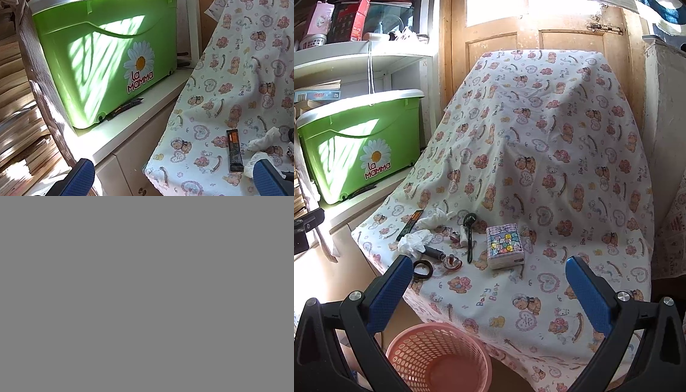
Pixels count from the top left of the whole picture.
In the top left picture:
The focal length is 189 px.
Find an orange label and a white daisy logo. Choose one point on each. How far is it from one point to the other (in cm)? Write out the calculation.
Orange label: at (234, 138), depth: about 32.9 cm
White daisy logo: at (140, 62), depth: about 44.6 cm
Difference across the image: about 25.1 cm
Depth difference = 44.6 - 32.9 = 11.7 cm
Distance = sqrt(difference across the image^2 + depth difference^2) = sqrt(25.1^2 + 11.7^2) = 27.7 cm
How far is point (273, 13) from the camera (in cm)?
36.8
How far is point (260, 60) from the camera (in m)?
0.358
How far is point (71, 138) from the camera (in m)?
0.267
